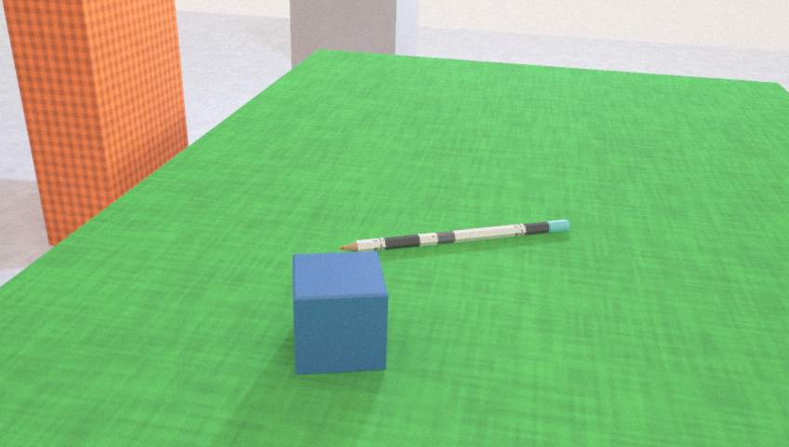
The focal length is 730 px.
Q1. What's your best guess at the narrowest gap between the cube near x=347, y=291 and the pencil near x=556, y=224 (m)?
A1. 0.072 metres

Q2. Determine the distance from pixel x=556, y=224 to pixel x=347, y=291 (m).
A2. 0.195 metres

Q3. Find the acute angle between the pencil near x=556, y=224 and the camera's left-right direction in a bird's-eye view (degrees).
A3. 16°

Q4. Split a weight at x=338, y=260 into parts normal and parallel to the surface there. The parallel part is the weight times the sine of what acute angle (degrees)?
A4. 0°

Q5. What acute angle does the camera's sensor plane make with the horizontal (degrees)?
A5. 65°

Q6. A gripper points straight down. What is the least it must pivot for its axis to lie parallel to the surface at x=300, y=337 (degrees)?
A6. 0°

